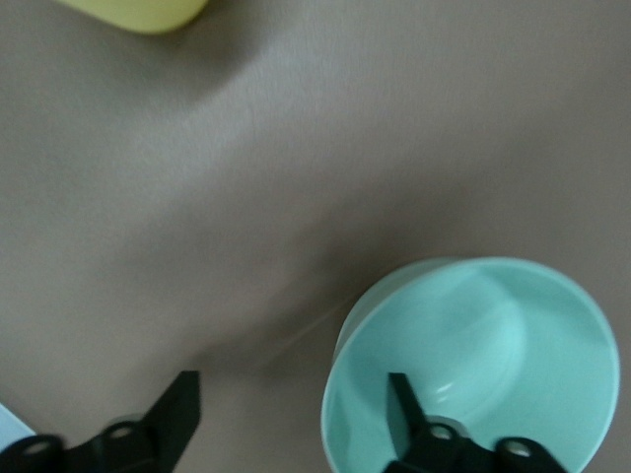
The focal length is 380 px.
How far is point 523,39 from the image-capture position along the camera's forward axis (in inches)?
6.42

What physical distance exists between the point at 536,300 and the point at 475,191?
2.28 inches

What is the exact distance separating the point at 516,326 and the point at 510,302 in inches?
0.59

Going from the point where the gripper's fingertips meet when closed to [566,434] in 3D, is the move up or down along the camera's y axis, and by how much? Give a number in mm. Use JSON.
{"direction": "down", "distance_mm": 24}

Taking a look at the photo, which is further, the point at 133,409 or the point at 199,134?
the point at 133,409

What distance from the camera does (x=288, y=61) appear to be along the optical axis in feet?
0.514

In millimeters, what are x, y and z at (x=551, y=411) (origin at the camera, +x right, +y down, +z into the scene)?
(109, 80, 177)

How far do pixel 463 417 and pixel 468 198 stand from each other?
0.380 feet

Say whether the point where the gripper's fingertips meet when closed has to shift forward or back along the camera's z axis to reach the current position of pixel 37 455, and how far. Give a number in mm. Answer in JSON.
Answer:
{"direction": "back", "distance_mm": 67}

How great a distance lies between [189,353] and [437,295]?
121 mm

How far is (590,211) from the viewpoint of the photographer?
183 mm

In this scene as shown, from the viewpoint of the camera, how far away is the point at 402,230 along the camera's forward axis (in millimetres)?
176

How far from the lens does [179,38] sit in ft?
0.496

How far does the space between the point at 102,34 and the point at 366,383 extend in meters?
0.191

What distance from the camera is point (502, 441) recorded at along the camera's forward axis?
0.103 meters

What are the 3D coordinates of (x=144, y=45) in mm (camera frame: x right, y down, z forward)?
(-69, -78, 151)

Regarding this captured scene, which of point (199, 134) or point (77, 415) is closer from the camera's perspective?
point (199, 134)

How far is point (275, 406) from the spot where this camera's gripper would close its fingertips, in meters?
0.035

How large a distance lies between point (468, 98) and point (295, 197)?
8.8cm

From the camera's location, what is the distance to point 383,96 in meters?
0.163

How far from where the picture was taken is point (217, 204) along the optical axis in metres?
0.167

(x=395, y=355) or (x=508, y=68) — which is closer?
(x=508, y=68)

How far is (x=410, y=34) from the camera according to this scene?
0.159m

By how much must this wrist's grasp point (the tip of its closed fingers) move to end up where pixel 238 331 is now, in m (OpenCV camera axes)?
(-0.028, -0.019, 0.016)

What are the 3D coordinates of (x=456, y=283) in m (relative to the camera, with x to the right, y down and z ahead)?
(0.065, 0.020, 0.180)
